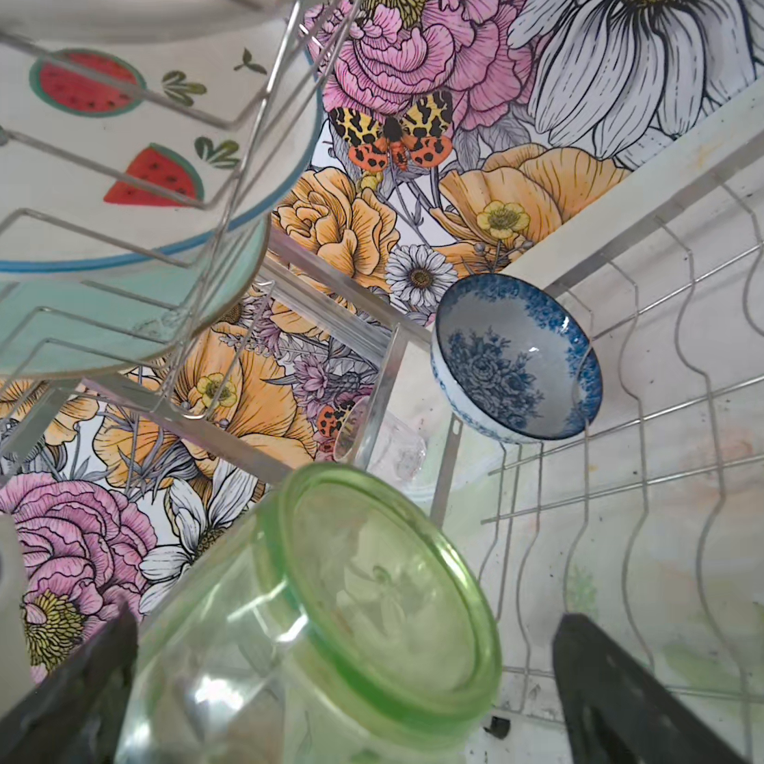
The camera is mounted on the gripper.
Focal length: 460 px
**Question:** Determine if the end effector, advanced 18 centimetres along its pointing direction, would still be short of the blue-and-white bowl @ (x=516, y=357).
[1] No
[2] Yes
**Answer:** [2]

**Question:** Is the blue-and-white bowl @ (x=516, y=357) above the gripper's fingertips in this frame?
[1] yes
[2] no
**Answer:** [1]

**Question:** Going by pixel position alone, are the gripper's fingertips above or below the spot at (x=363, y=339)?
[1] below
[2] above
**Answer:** [1]

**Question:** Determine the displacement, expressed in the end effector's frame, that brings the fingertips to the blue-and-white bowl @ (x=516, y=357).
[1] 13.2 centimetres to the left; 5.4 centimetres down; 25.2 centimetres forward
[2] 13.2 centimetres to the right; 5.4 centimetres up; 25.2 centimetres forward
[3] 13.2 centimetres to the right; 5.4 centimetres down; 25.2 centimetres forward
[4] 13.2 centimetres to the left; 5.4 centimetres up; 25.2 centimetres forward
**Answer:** [3]

